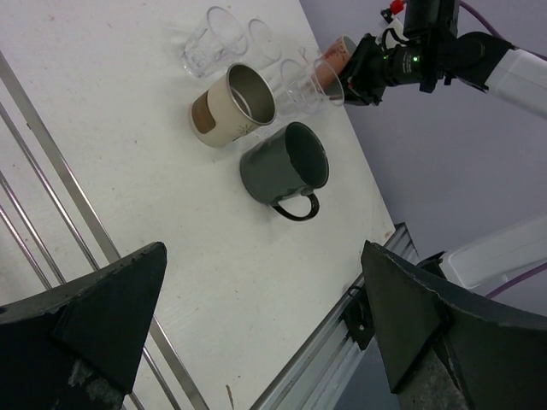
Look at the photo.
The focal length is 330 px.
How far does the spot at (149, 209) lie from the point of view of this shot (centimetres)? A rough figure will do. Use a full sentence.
The camera sees the spot at (149, 209) at a depth of 34cm.
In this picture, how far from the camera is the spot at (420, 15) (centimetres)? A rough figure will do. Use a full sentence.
The spot at (420, 15) sits 47cm from the camera.
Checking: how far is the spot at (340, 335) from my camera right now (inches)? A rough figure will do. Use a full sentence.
In this image, the depth of the spot at (340, 335) is roughly 20in.
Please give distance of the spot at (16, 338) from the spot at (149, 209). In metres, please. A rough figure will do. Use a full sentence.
The estimated distance from the spot at (149, 209) to the spot at (16, 338) is 0.28m.
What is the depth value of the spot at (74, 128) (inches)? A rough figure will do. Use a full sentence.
The z-distance from the camera to the spot at (74, 128) is 12in.
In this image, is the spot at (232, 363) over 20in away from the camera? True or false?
False.
